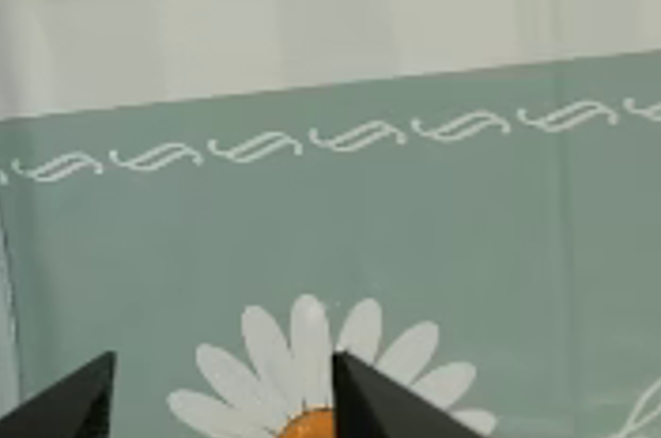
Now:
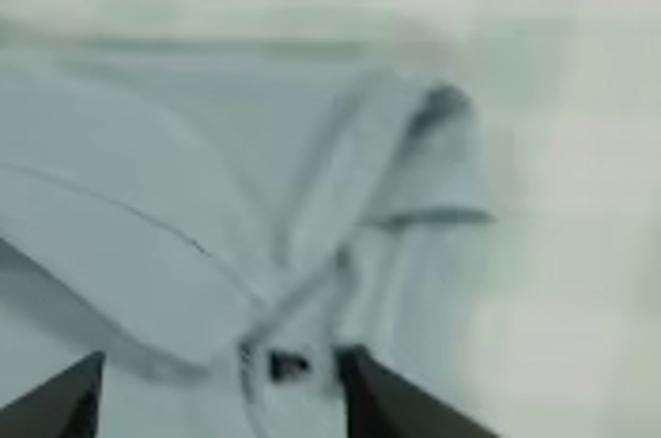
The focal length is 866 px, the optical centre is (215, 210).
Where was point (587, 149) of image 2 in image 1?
out of view
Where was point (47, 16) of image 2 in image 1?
out of view
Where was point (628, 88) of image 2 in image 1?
out of view
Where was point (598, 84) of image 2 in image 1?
out of view
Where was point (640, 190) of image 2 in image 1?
out of view
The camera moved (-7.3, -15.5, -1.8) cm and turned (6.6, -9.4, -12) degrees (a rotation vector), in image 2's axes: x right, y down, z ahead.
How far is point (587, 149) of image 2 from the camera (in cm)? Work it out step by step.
Same point in image 1: out of view, so can't triangulate
Depth ~ 32.5 cm
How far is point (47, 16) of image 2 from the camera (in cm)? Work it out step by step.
Same point in image 1: out of view, so can't triangulate
Depth ~ 37.8 cm
